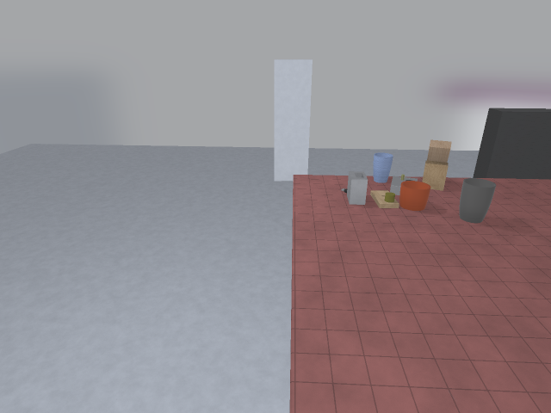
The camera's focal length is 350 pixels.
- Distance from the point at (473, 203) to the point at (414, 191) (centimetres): 14 cm
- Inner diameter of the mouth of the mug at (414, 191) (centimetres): 7 cm
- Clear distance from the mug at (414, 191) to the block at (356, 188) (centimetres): 9 cm
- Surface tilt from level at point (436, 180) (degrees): 90 deg
